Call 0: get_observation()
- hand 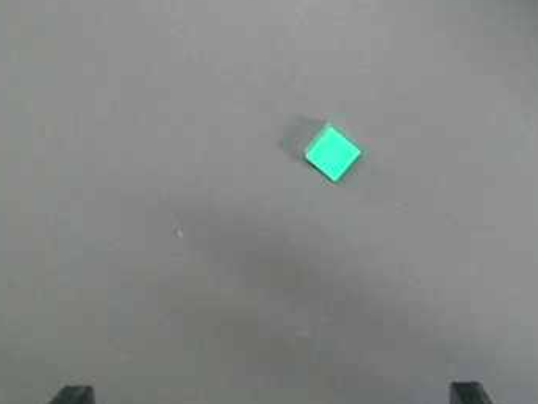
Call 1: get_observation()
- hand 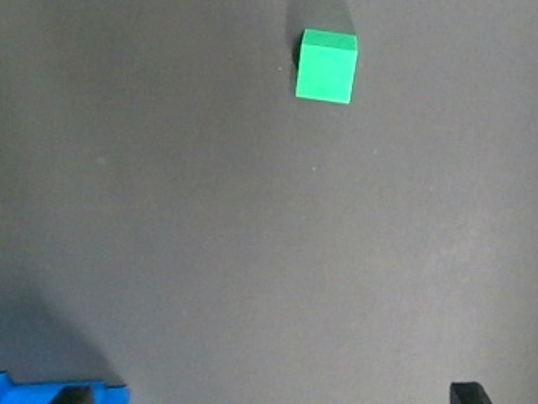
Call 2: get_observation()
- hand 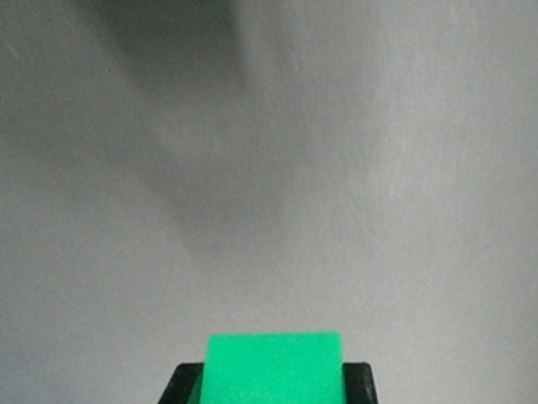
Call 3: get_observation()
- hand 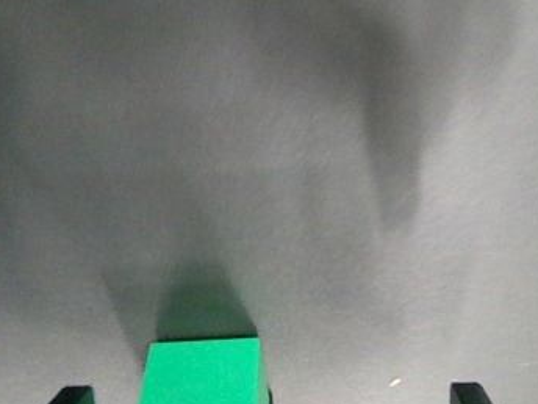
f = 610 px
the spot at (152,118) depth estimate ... 14 centimeters.
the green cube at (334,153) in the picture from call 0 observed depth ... 54 centimeters.
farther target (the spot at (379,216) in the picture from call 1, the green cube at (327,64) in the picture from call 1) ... The spot at (379,216) in the picture from call 1.
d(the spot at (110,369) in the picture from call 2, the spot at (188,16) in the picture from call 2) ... 22 centimeters.
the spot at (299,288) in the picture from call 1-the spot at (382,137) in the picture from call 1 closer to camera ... The spot at (382,137) in the picture from call 1.
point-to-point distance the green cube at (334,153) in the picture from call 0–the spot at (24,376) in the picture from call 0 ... 39 centimeters.
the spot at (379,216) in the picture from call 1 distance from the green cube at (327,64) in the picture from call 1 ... 14 centimeters.
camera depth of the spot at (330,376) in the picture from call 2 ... 14 centimeters.
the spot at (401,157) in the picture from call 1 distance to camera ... 44 centimeters.
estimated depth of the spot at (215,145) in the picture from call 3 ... 15 centimeters.
